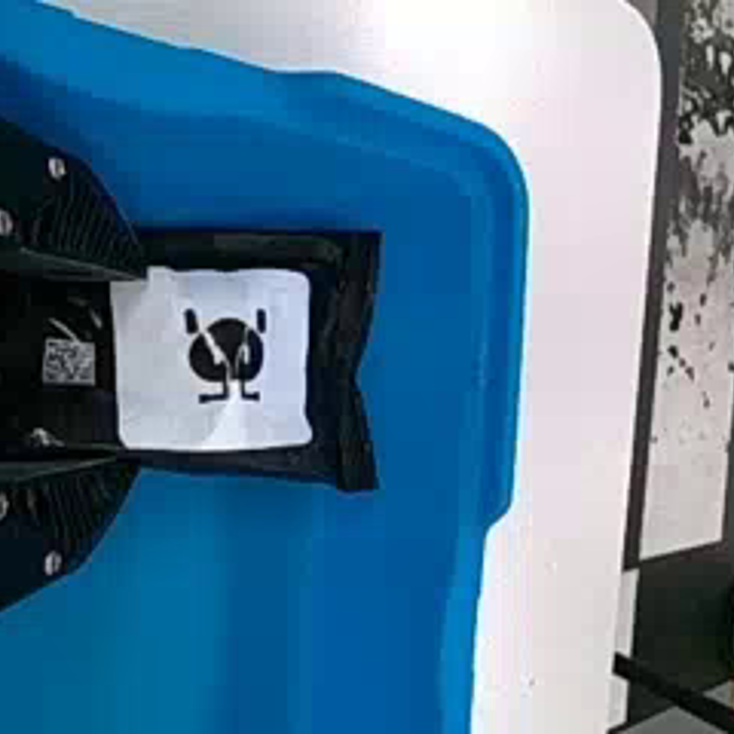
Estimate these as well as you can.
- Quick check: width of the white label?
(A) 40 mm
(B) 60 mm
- B
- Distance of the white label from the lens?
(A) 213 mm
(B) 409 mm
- A
